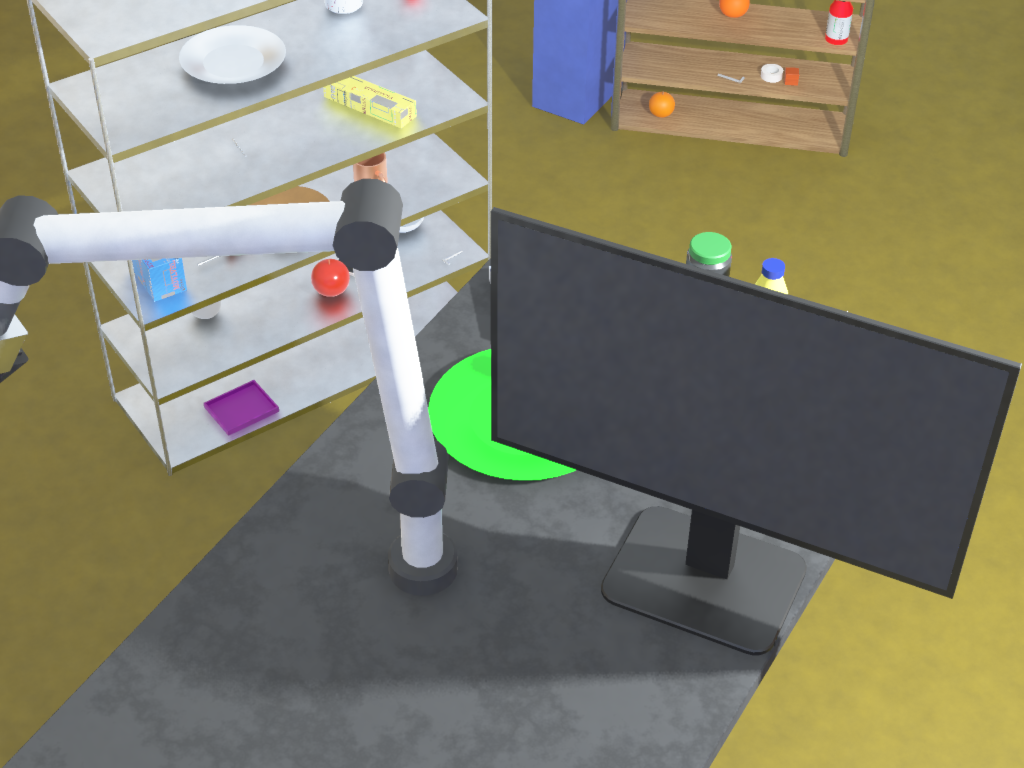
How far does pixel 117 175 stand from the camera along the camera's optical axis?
308.7 centimetres

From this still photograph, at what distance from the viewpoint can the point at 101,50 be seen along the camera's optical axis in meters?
2.70

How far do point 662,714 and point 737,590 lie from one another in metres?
0.20

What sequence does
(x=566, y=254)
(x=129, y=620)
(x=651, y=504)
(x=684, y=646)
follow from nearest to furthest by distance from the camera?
(x=566, y=254) < (x=684, y=646) < (x=651, y=504) < (x=129, y=620)

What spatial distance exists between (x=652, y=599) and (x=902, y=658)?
1.14 meters

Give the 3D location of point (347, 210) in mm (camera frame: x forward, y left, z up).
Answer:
(1695, 164, 173)

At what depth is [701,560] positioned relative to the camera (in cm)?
207.2

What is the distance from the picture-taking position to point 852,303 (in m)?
3.73

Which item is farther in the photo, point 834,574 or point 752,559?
point 834,574

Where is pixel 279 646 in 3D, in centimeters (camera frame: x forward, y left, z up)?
(200.8, 27.4, -31.0)

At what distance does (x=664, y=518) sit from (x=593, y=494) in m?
0.10

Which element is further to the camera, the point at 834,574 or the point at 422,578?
the point at 834,574

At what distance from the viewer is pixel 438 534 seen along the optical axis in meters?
2.03

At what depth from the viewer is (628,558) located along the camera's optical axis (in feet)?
6.88

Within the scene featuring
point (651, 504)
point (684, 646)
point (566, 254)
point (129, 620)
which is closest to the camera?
point (566, 254)

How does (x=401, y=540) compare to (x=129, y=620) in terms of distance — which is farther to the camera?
(x=129, y=620)

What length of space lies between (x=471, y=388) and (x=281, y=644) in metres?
0.48

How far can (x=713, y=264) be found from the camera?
2.32 metres

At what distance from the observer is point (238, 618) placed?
203.7cm

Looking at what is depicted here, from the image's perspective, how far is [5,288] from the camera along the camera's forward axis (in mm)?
1775

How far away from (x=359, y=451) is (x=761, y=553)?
0.54 meters

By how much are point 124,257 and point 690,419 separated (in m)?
0.64

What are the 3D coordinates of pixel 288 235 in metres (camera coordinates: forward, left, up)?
(1.708, 0.224, 0.149)
